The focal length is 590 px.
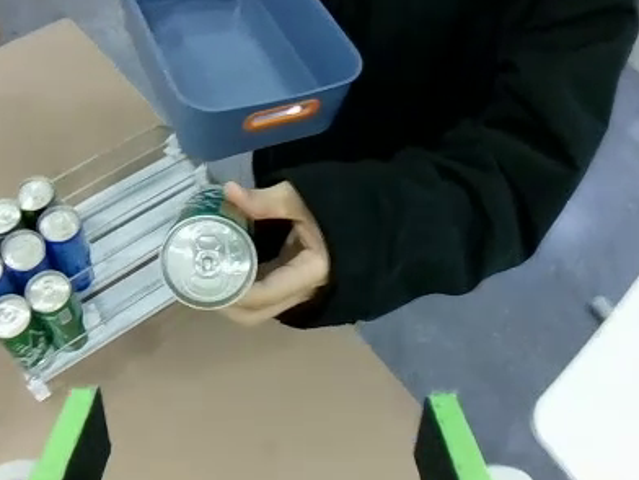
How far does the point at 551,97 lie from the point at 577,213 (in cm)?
181.8

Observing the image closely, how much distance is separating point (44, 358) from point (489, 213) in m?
0.545

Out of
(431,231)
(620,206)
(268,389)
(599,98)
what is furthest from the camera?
(620,206)

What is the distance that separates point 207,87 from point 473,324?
1425 millimetres

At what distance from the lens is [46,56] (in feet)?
3.207

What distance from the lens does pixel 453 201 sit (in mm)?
507

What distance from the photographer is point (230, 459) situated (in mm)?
679

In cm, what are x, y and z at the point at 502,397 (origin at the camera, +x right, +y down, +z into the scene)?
(57.8, 48.3, 173.2)

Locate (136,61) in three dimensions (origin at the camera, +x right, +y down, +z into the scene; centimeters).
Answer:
(-71.6, -71.3, 218.1)

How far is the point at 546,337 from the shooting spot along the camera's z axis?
1.862m

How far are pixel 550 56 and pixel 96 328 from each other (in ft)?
2.049

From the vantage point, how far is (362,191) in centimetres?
46.4

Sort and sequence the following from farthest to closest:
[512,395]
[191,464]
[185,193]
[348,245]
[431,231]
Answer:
[512,395], [185,193], [191,464], [431,231], [348,245]

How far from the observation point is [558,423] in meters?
0.780

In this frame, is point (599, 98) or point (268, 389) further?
point (268, 389)

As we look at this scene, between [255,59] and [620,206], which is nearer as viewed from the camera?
[255,59]

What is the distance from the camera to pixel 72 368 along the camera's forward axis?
0.700m

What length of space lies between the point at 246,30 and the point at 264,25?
0.024 m

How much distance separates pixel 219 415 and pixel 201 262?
0.364 metres

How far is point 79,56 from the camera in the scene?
3.242 feet

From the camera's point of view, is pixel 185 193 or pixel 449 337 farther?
pixel 449 337

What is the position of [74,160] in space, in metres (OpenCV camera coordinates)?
(-0.385, -0.126, 0.867)

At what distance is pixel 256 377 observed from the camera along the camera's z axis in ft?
2.423
